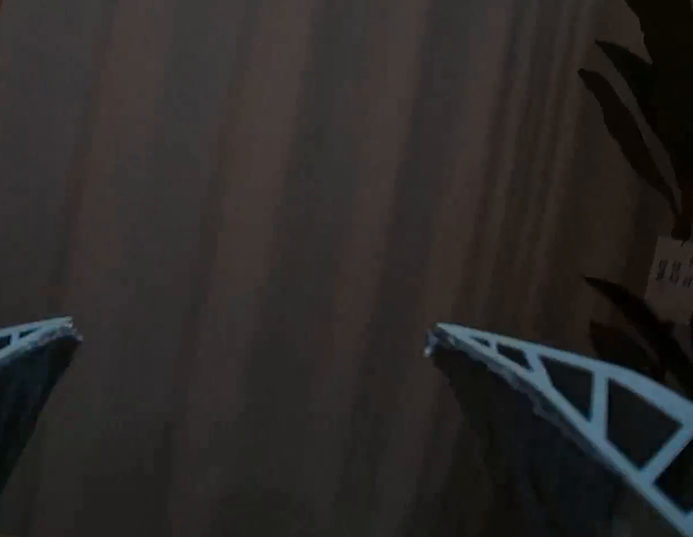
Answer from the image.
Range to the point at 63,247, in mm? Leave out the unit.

855

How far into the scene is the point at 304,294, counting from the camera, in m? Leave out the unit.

0.997

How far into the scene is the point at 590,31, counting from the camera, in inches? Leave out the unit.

43.2

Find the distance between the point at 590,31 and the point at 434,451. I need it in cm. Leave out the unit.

91.0

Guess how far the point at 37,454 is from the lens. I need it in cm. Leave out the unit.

91.1

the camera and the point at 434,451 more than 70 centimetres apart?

Yep.

